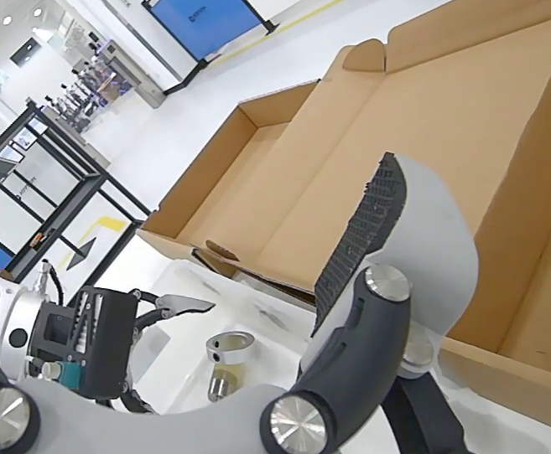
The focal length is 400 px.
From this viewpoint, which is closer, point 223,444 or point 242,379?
point 223,444

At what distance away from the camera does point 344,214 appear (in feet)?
1.386

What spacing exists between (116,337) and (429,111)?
0.357 metres

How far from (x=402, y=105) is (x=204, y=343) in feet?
1.151

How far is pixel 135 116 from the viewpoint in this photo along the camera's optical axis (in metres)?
4.843

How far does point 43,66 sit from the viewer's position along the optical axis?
466.6 cm

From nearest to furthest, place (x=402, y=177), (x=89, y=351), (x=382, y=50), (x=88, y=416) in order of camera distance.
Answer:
1. (x=88, y=416)
2. (x=402, y=177)
3. (x=89, y=351)
4. (x=382, y=50)

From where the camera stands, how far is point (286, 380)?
0.406 metres

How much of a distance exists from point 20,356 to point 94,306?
0.117 m

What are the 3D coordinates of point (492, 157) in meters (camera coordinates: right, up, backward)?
(0.159, 0.049, -0.342)

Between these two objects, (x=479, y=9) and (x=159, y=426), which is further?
(x=479, y=9)

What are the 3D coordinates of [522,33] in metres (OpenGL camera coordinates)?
(0.227, 0.175, -0.405)

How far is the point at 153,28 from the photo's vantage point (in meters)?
4.071

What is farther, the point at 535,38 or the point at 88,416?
the point at 535,38

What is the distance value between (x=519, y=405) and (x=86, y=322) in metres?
0.265

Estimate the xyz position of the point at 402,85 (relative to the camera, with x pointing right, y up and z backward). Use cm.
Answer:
(14.6, 15.8, -50.1)

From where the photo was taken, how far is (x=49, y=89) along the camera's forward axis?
4747 mm

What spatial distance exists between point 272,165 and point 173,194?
240 mm

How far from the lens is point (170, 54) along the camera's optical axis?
4.263 metres

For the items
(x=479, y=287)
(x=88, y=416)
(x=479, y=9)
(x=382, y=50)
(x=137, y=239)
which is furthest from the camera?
(x=137, y=239)

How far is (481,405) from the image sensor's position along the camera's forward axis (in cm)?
30.6

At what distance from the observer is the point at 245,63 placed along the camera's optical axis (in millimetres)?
3740
